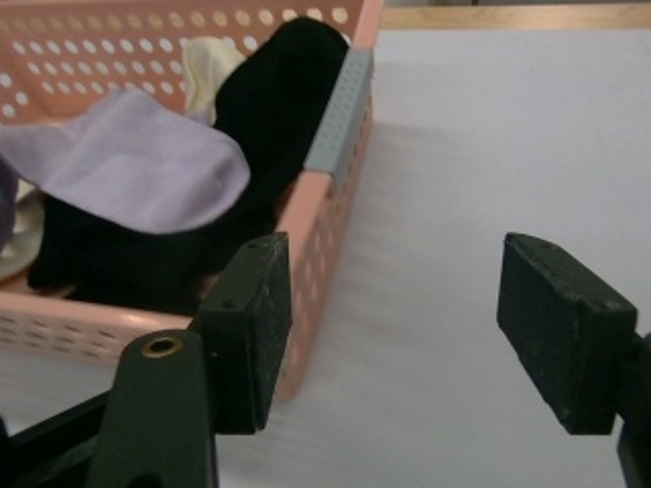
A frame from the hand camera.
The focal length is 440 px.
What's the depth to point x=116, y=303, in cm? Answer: 22.9 centimeters
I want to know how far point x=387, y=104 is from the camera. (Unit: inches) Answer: 12.0 inches
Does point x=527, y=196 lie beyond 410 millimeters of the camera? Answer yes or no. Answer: no
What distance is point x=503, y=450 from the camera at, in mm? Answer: 164 millimeters
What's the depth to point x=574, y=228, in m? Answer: 0.215 meters
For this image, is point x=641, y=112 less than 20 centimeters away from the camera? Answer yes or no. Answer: no
